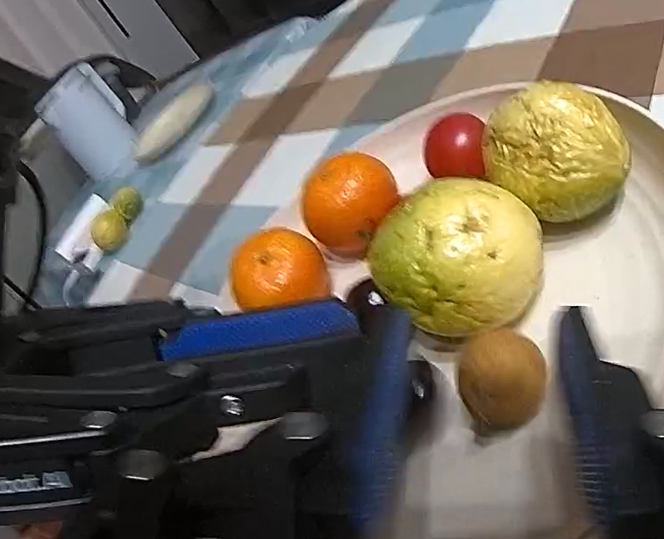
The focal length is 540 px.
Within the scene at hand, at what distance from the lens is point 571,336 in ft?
0.334

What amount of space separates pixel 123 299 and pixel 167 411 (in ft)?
1.014

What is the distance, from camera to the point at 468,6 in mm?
349

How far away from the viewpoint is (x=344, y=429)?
8.6cm

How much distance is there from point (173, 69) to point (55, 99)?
2.372 meters

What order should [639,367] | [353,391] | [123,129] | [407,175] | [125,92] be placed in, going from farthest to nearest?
[125,92] → [123,129] → [407,175] → [639,367] → [353,391]

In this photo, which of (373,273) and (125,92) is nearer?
(373,273)

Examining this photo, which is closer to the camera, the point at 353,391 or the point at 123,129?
the point at 353,391

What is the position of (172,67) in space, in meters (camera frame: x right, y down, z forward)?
(-1.067, -1.202, 3.141)

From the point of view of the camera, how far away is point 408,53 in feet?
1.162

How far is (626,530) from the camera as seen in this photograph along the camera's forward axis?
0.200 feet

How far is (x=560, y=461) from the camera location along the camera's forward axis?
0.130 metres

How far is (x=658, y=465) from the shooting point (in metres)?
0.065

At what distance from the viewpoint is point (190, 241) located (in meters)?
0.373

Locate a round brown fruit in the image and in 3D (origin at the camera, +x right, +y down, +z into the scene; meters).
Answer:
[502, 380], at (0.040, 0.028, 0.125)

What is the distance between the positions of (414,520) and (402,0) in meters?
0.428

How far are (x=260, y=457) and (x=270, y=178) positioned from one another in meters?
0.291

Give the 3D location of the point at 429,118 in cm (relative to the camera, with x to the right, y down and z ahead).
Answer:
(4.3, -6.8, 23.3)
